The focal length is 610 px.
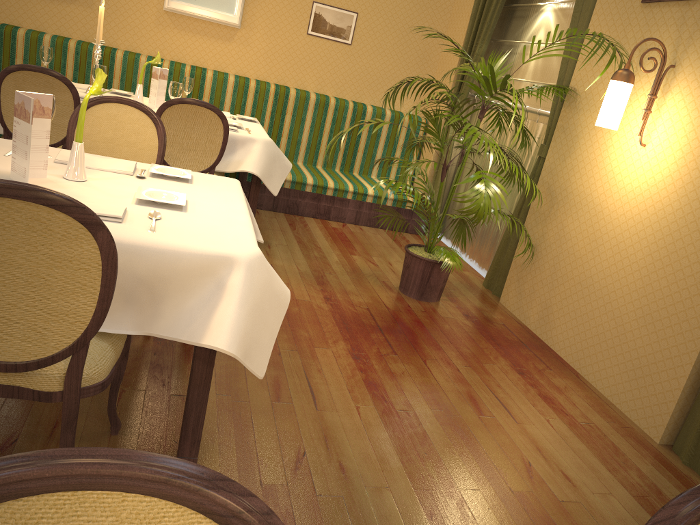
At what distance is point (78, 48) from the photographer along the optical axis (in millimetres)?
5092

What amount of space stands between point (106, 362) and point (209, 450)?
61cm

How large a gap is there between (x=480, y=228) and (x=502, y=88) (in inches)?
73.5

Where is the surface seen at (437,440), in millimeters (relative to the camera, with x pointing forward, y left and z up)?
(2448, -355, -719)

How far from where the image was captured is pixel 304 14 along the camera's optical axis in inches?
219

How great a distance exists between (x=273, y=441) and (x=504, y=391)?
1322 mm

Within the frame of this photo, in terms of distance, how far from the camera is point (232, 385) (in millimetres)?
2487

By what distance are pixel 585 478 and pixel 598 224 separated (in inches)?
61.4

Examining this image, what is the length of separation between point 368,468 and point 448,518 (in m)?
0.32

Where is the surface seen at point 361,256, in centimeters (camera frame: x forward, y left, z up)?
(464, -9, 5)

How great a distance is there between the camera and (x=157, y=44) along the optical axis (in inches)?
212

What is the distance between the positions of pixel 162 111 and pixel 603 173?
2.56 metres

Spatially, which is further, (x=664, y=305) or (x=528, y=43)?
(x=528, y=43)

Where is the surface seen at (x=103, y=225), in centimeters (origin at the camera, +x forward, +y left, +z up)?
(132, 54, 8)

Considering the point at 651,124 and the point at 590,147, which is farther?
the point at 590,147

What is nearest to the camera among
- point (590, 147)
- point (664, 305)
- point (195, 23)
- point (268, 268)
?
point (268, 268)

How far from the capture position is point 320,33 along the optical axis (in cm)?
566

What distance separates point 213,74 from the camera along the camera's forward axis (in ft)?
17.8

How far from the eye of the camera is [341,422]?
7.92ft

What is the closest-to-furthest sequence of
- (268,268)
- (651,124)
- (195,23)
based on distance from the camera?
(268,268)
(651,124)
(195,23)

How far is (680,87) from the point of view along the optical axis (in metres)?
3.01

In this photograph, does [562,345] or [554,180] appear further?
[554,180]

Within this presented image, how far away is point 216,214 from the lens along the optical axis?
6.74 ft
